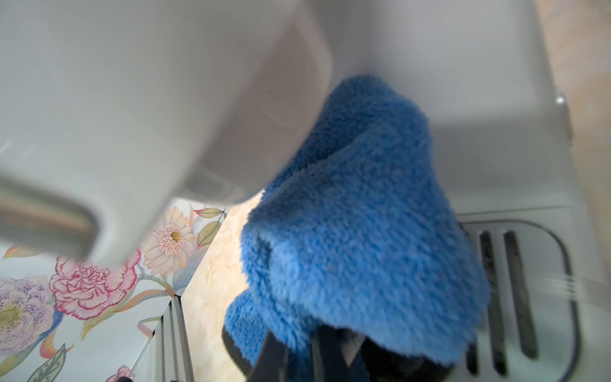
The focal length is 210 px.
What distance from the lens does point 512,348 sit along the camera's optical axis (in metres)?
0.094

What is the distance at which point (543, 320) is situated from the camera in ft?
0.304

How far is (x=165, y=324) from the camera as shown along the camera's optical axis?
43.6cm

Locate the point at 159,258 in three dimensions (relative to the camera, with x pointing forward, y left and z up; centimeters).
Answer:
(47.5, 30.8, -15.7)

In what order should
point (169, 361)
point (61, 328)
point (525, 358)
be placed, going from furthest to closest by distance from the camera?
point (61, 328) → point (169, 361) → point (525, 358)

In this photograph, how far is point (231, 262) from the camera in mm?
356

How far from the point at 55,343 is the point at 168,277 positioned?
0.642ft

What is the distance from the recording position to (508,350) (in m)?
0.095

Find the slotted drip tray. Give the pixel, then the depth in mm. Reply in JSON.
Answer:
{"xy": [516, 298], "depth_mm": 100}

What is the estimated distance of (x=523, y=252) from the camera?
0.105 metres

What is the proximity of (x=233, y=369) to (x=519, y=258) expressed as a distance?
0.865 feet

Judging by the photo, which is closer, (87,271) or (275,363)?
(275,363)

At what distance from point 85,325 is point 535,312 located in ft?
2.121

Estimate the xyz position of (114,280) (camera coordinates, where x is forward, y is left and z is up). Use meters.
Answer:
(0.438, 0.378, -0.187)

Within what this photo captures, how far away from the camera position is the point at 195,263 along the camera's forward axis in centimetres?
51.0

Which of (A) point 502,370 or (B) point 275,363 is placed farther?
(A) point 502,370

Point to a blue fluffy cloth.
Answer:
[363,214]

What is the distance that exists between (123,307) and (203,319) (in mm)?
251

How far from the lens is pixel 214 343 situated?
0.911 feet
